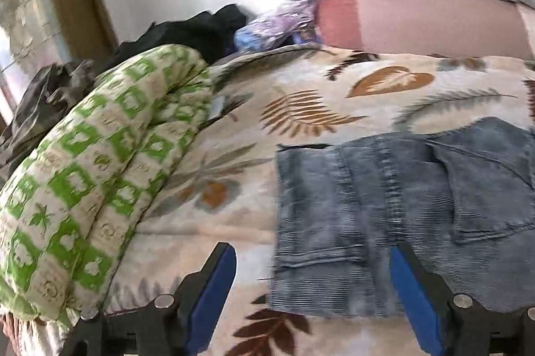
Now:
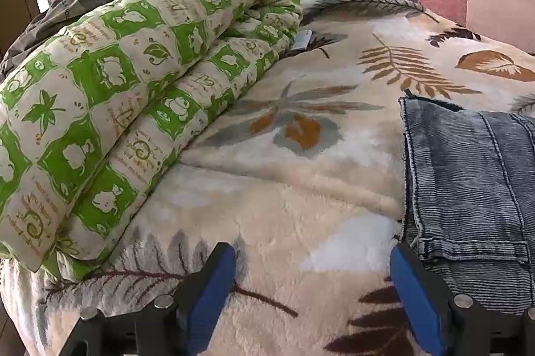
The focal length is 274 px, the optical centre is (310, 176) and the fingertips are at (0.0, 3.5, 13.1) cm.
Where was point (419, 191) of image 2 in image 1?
[282, 223]
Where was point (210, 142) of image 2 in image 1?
[154, 214]
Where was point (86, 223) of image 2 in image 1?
[83, 285]
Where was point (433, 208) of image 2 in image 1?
[287, 233]
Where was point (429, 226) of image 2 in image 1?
[282, 247]
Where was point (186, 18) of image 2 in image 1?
[117, 127]
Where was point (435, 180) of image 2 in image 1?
[294, 212]
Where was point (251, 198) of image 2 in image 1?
[182, 249]
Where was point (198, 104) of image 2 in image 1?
[141, 188]
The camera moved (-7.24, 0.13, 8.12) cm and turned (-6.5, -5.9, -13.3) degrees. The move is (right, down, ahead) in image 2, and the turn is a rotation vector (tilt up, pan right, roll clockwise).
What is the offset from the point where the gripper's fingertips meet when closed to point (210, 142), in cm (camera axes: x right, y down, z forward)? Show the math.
Same point in image 1: (154, 214)
Lens distortion: too large to triangulate
Depth by eye ≈ 23.5 cm
Right of the camera ≈ -9.1 cm
Down from the camera ≈ -3.1 cm
From the fingertips = (right, down, depth) - fingertips = (-9.1, -3.1, 23.5) - (0.0, 3.5, 13.1) = (-9.1, -6.6, 10.4) cm
Is that point where the fingertips would close? no
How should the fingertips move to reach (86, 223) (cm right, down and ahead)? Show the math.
Same point in image 1: (83, 285)
Lens distortion: too large to triangulate
Depth by eye ≈ 13.6 cm
Right of the camera ≈ -15.1 cm
Down from the camera ≈ 3.2 cm
From the fingertips = (right, down, depth) - fingertips = (-15.1, 3.2, 13.6) - (0.0, 3.5, 13.1) = (-15.1, -0.3, 0.5) cm
Is that point where the fingertips would close? no
